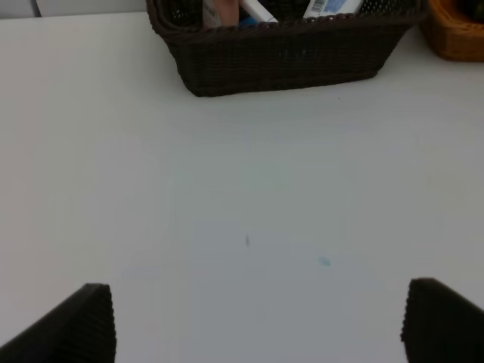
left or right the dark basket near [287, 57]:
Right.
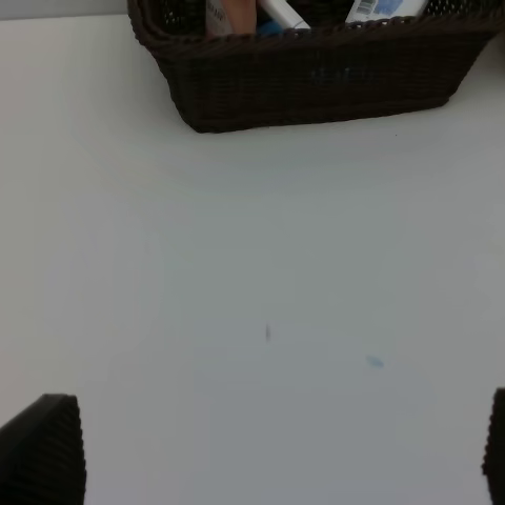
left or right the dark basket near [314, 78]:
Right.
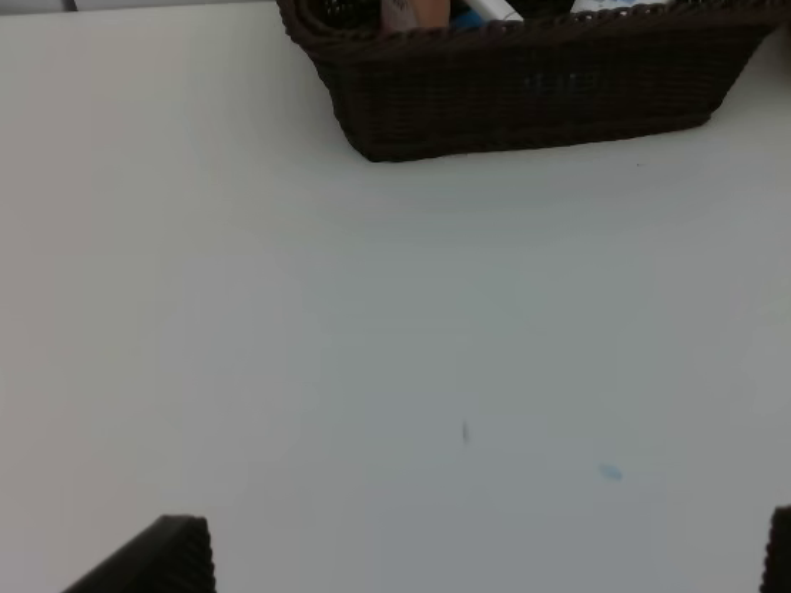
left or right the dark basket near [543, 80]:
Right.
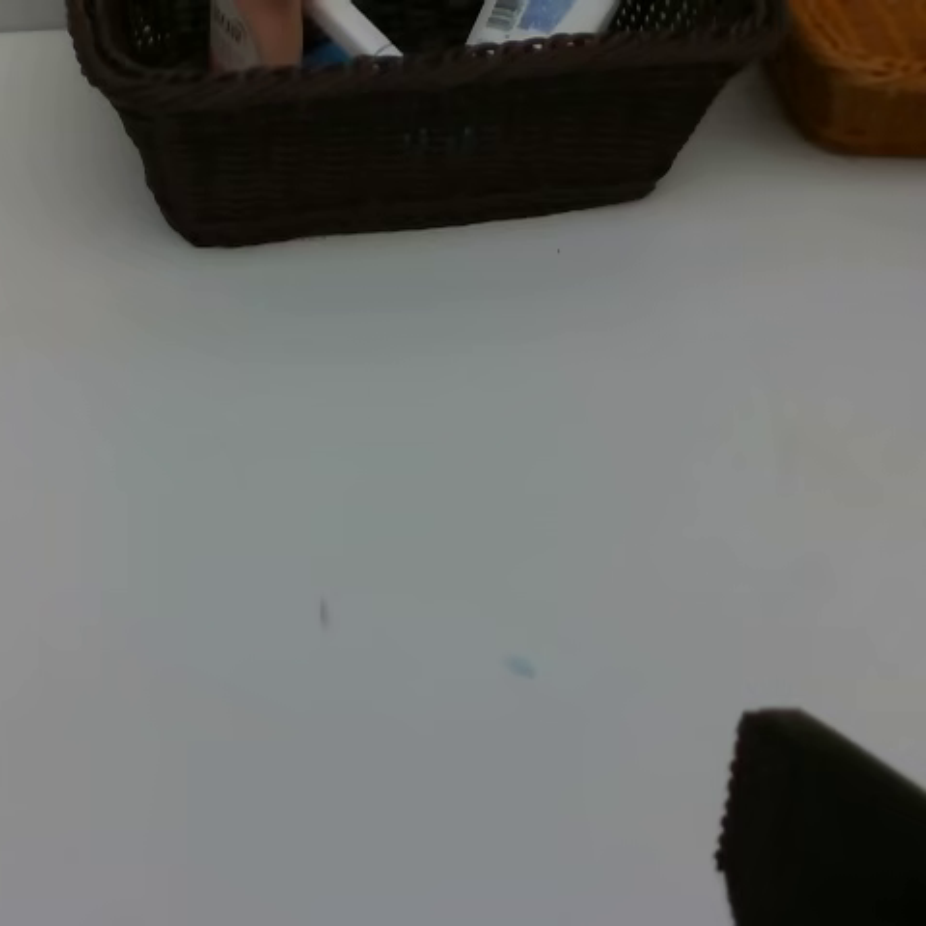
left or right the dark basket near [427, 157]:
Right.
